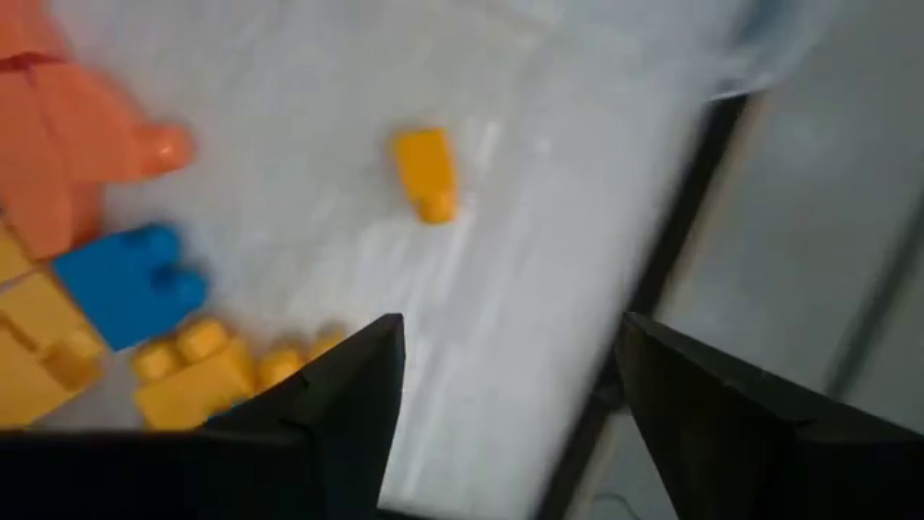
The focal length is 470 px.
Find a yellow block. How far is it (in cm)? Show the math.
Position in the image: (422, 150)
Edge pixels: (416, 131), (440, 223)
Span in the image = sqrt((440 - 416)**2 + (223 - 131)**2) = 95 px
Physical span ~ 5.7 cm
Depth = focal length * physical span / span in the image = 470 * 5.7 / 95 = 28.2 cm
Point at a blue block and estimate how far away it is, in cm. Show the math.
Position in the image: (136, 293)
Edge pixels: (106, 237), (165, 333)
Span in the image = sqrt((165 - 106)**2 + (333 - 237)**2) = 113 px
Physical span ~ 6.5 cm
Depth = focal length * physical span / span in the image = 470 * 6.5 / 113 = 27.0 cm
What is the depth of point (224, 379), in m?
0.30
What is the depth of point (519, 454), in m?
0.37
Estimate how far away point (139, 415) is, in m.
0.32
